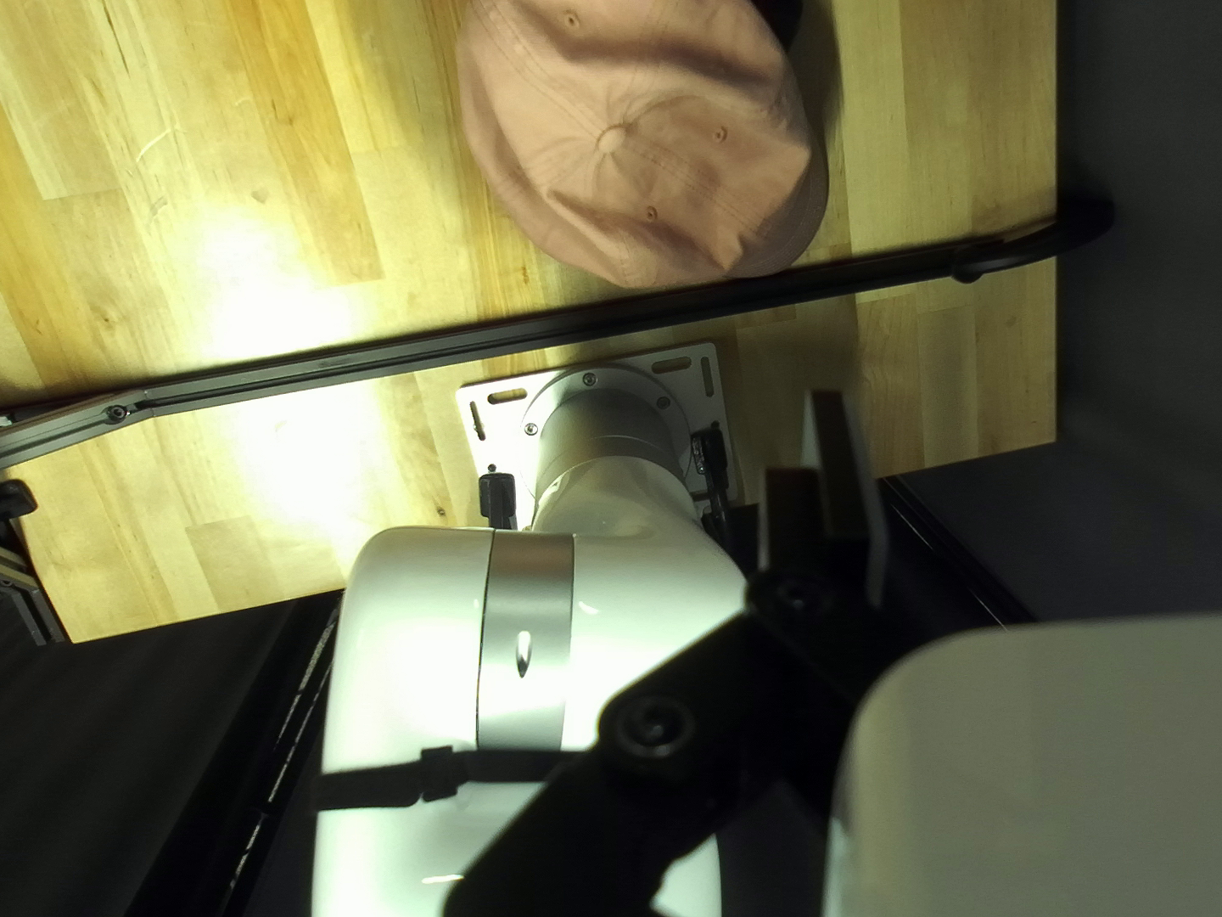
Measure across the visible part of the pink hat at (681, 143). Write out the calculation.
Actual span ≈ 19.0 cm
Endpoints: (469, 143), (818, 143)
Apparent span = 818 - 469 = 349 px
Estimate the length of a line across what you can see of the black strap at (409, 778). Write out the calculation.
Actual span ≈ 9.6 cm
Endpoints: (317, 796), (560, 750)
Apparent span = √((560 - 317)² + (796 - 750)²) = 247 px
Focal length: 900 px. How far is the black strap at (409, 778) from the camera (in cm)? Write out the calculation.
Depth = focal length × actual span / apparent span = 900 × 9.6 / 247 = 35.0 cm
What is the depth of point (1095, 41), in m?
0.598
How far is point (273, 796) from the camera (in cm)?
107.8
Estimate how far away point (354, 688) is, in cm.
35.0
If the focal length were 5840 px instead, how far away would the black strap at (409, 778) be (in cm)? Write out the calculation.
Depth = focal length × actual span / apparent span = 5840 × 9.6 / 247 = 227.0 cm
